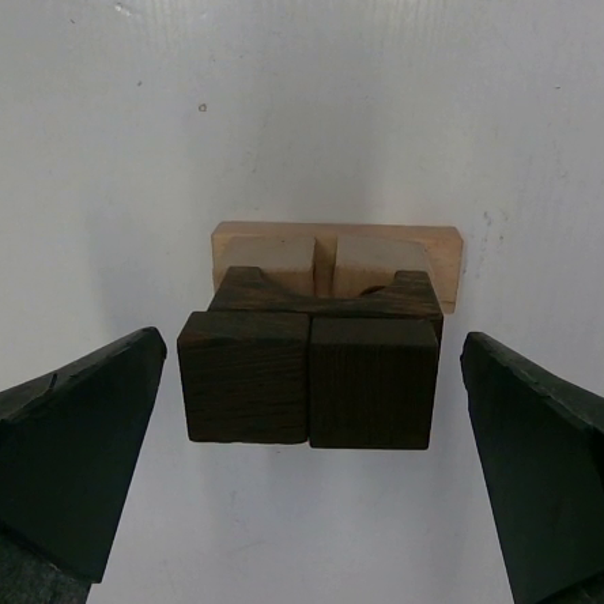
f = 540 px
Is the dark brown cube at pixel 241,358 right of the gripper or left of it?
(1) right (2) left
(2)
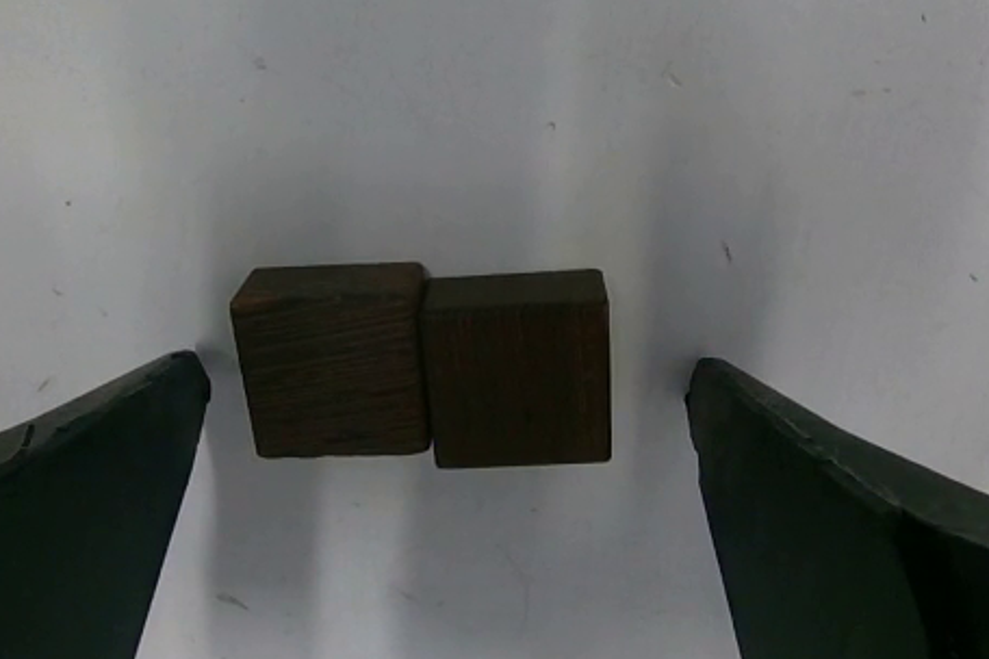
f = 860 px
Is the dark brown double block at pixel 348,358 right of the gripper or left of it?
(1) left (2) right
(1)
